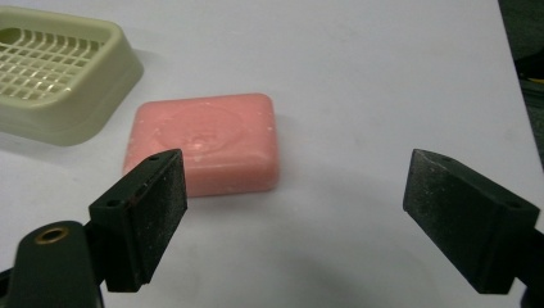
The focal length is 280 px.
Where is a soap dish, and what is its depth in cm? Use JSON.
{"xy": [46, 99], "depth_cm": 15.2}
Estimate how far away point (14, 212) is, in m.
0.15
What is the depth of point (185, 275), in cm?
13.1
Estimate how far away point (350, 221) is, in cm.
14.4
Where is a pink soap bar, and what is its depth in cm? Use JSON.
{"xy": [220, 127], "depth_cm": 14.2}
